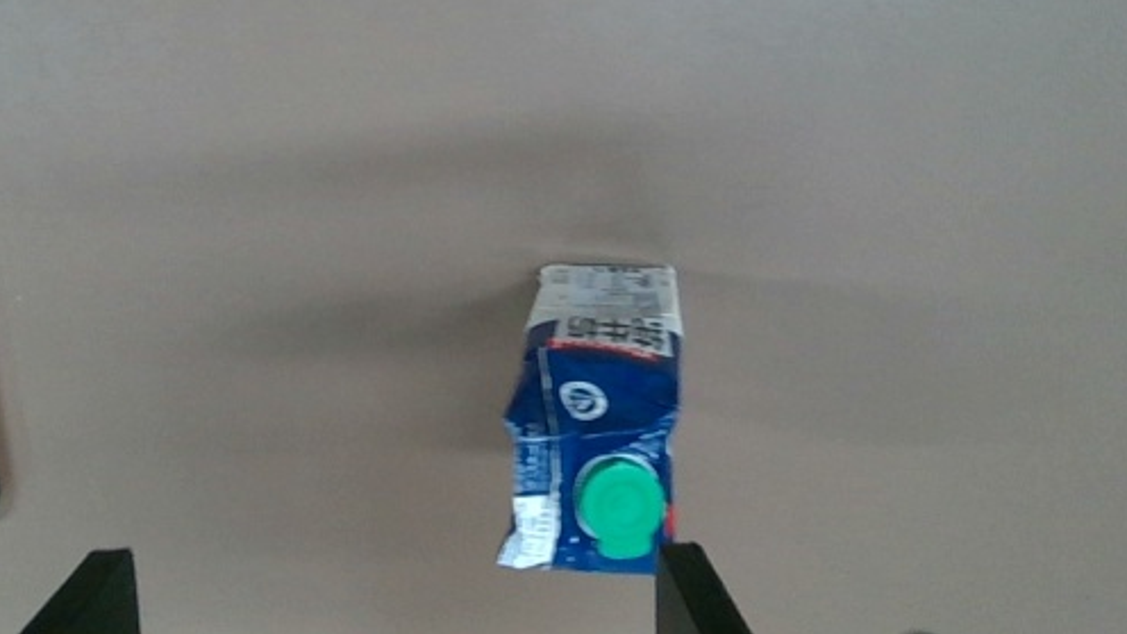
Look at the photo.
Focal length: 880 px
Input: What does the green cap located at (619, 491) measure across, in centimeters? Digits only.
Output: 3.2
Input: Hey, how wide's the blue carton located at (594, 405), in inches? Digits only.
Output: 2.5
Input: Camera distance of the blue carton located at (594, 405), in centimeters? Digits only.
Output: 34.2
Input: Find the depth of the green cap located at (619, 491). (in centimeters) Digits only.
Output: 32.7
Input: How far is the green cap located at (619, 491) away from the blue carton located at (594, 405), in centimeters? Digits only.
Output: 3.4
